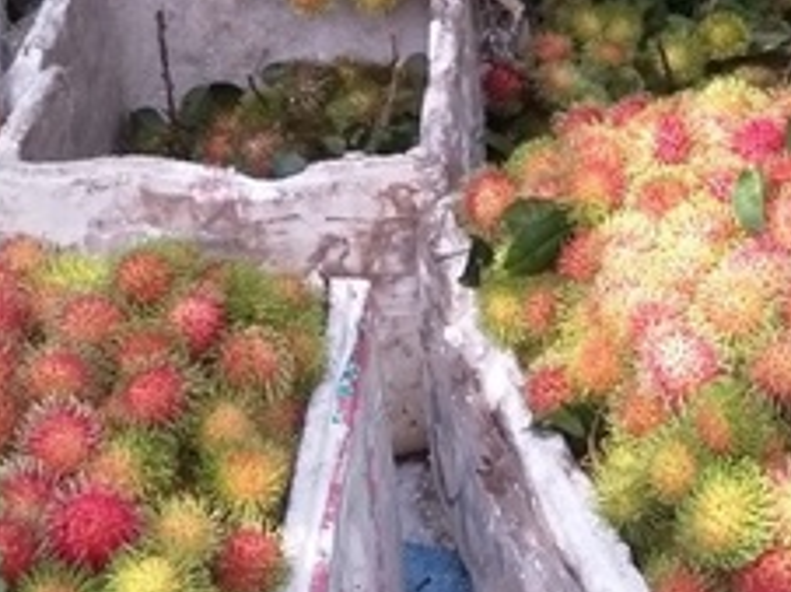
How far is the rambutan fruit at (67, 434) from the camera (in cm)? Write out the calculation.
Opposite edges: (22, 438), (101, 438)
Physical span ≈ 5.9 cm
Span in pixels = 101 - 22 = 79 px
Focal length ≈ 1940 px
Depth = focal length × physical span / span in pixels = 1940 × 5.9 / 79 = 144.9 cm
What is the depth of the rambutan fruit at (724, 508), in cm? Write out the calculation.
Opposite edges: (724, 462), (724, 573)
Physical span ≈ 7.7 cm
Span in pixels = 573 - 462 = 111 px
Depth = focal length × physical span / span in pixels = 1940 × 7.7 / 111 = 134.6 cm
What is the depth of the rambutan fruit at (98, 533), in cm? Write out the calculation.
Opposite edges: (46, 527), (140, 527)
Physical span ≈ 6.7 cm
Span in pixels = 140 - 46 = 94 px
Depth = focal length × physical span / span in pixels = 1940 × 6.7 / 94 = 138.3 cm
